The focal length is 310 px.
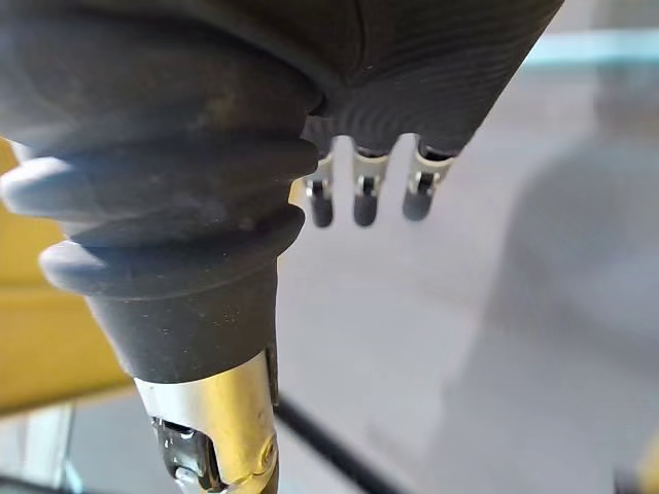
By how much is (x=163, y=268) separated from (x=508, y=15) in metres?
0.083

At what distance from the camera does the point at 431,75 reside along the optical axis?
0.247 ft

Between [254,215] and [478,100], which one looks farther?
[478,100]

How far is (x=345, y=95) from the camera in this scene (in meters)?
0.073

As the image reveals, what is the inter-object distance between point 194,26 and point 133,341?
0.058 metres

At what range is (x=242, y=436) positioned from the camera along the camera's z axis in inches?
3.10

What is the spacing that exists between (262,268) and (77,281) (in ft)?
0.105

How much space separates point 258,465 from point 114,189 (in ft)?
0.259

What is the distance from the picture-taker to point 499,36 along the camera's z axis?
65mm

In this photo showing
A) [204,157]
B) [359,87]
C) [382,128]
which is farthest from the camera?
[382,128]

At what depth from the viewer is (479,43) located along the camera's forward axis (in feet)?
0.220

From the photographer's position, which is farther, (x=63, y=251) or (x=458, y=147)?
(x=458, y=147)

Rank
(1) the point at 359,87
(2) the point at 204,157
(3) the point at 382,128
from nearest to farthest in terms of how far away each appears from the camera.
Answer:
(2) the point at 204,157
(1) the point at 359,87
(3) the point at 382,128

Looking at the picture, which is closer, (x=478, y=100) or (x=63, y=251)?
(x=63, y=251)

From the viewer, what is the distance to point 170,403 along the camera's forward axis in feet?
0.234

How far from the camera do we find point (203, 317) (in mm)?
63

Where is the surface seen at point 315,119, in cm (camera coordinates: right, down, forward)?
(-0.2, -4.1, 9.2)

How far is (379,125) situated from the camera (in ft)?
0.326

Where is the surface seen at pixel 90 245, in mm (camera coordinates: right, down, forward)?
(-41, -3, 55)

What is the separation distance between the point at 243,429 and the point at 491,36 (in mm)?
107

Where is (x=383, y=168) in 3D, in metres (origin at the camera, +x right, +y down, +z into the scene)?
(0.030, -0.045, 0.153)

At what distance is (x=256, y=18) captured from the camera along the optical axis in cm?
4.4

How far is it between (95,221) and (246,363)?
4.3cm
